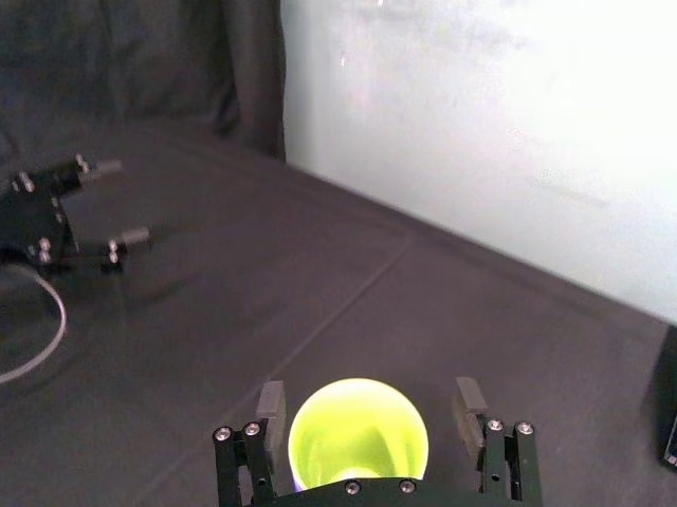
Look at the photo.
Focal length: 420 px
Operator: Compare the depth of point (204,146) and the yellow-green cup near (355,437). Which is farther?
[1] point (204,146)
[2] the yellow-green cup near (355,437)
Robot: 1
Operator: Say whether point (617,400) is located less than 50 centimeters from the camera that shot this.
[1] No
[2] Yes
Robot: 2
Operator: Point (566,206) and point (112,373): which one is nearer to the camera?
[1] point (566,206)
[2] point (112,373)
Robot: 2
